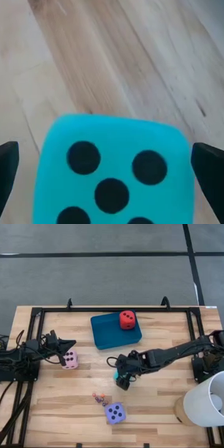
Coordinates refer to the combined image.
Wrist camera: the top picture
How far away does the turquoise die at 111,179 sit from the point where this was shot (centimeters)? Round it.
About 12cm from the camera.
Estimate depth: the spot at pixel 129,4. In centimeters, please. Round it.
Looks like 22cm.
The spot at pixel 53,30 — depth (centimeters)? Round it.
Estimated at 21cm.
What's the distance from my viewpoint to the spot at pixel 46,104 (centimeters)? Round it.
Approximately 20cm.
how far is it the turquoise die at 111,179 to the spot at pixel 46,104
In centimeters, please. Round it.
Close to 11cm.
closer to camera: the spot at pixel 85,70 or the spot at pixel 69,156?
The spot at pixel 69,156, it seems.
